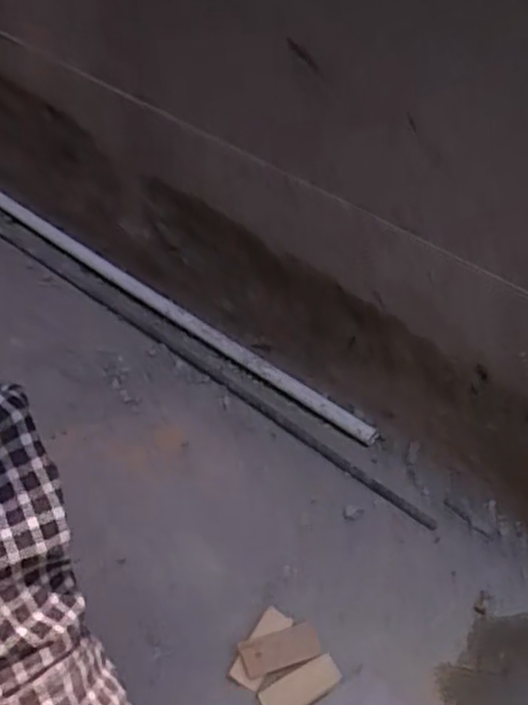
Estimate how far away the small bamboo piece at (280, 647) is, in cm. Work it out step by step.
Edges: (242, 664), (318, 635)
True size ≈ 6.1 cm
Size in pixels = √((318 - 242)² + (664 - 635)²) = 81 px
Focal length ≈ 720 px
Distance = focal length × true size / size in pixels = 720 × 6.1 / 81 = 54.2 cm
